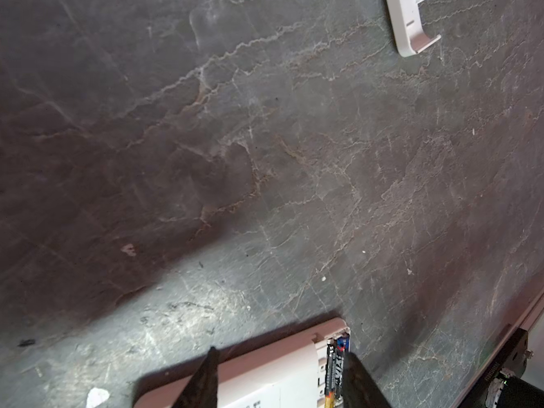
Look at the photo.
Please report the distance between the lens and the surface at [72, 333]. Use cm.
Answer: Its depth is about 11.0 centimeters.
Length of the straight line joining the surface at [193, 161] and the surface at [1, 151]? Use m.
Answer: Roughly 0.063 meters in a straight line.
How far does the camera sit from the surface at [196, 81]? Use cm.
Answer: 12.4 centimeters from the camera.
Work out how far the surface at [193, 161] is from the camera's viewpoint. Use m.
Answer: It's roughly 0.127 meters from the lens.
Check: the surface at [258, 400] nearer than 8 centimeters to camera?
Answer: No
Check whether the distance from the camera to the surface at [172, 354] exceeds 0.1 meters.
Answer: Yes
